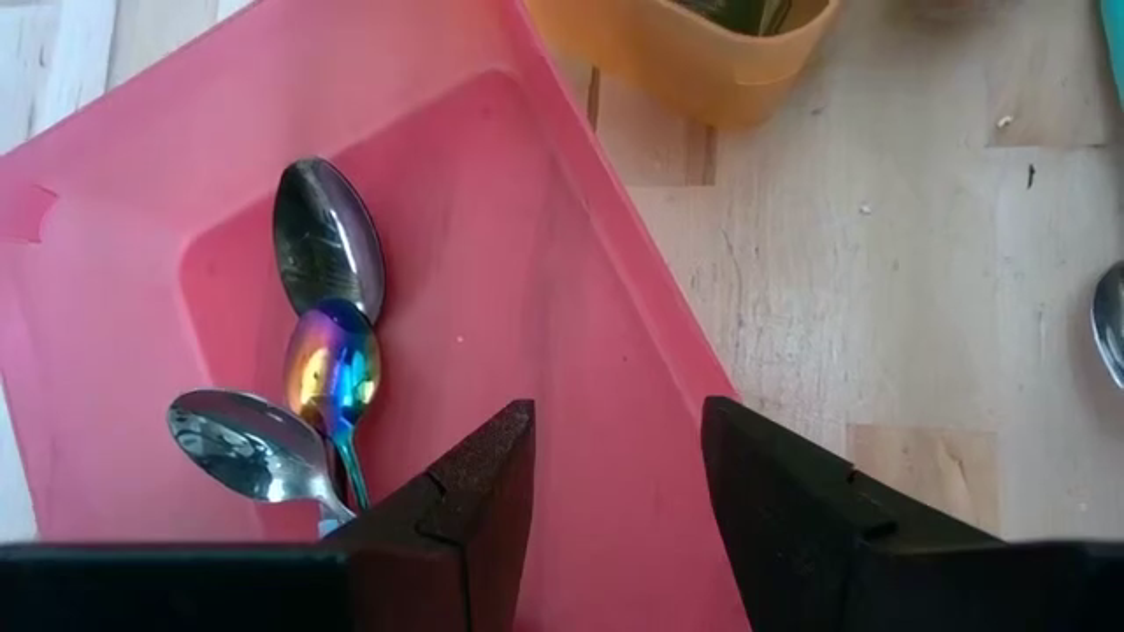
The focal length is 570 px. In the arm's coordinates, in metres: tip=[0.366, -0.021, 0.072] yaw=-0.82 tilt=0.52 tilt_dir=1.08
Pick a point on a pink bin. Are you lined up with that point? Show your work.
Pink bin: at (510, 264)
Going straight down, the gripper lands at: (644, 412)
Error right in the image ≈ -0.049 m
Error up in the image ≈ 0.054 m
Image right, in the arm's axes = (cos(yaw), sin(yaw)) = (cos(-0.82), sin(-0.82)) = (0.682, -0.731)
Image up, in the arm's axes = (-sin(yaw), cos(yaw)) = (0.731, 0.682)
Move = error right × image right + error up × image up = -0.049 × (0.682, -0.731) + 0.054 × (0.731, 0.682) = (0.006, 0.073) m
Target = tip + move = (0.366, -0.021) + (0.006, 0.073) = (0.372, 0.052) m
Length of the move = √(0.006² + 0.073²) = 0.073 m
Lined up (within 0.02 m)? 0.073 ≥ 0.02, so no
